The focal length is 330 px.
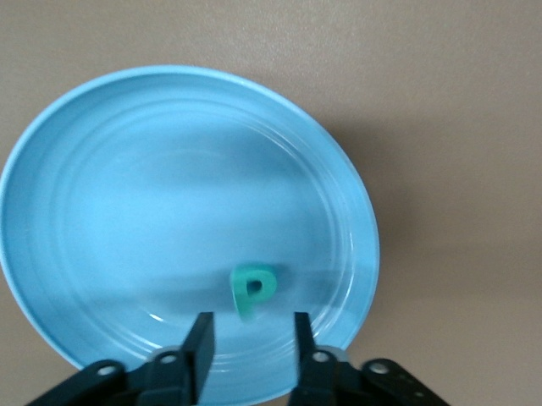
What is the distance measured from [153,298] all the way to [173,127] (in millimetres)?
103

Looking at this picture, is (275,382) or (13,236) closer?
(13,236)

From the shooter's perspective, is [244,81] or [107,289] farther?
[107,289]

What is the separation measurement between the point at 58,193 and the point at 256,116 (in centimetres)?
11.3

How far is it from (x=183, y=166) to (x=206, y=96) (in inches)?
1.56

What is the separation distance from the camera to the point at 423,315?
0.678 feet

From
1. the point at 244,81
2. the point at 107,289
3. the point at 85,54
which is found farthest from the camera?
the point at 107,289

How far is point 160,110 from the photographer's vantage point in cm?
16.2

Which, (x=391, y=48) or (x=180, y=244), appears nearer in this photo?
(x=391, y=48)

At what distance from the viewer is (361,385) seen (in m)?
0.107

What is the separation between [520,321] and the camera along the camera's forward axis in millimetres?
206

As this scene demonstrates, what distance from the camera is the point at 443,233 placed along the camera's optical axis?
0.189 meters

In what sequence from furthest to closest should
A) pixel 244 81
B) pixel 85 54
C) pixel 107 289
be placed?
pixel 107 289
pixel 85 54
pixel 244 81

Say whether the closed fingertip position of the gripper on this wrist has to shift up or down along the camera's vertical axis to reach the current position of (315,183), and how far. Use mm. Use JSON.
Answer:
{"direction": "up", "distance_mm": 74}

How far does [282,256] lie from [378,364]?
0.293 feet

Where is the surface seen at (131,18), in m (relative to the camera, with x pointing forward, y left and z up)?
(0.159, 0.069, 0.092)

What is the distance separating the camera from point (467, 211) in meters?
0.185

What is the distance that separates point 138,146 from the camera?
171 millimetres

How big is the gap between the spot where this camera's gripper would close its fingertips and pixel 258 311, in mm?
35

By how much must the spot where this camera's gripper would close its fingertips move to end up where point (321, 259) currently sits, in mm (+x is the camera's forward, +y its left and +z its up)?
(21, -37, 32)

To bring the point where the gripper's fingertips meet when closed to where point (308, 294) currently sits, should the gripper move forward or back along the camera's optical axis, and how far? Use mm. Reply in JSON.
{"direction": "forward", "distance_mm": 29}

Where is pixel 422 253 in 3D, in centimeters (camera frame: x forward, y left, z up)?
(19.3, -8.8, -2.8)

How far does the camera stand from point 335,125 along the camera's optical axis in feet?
0.566

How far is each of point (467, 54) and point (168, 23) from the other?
0.147 m

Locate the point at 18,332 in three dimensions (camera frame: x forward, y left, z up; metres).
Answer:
(0.219, 0.172, -0.085)

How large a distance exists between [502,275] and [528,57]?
4.78 inches

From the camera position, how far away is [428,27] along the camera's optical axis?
15.6 cm
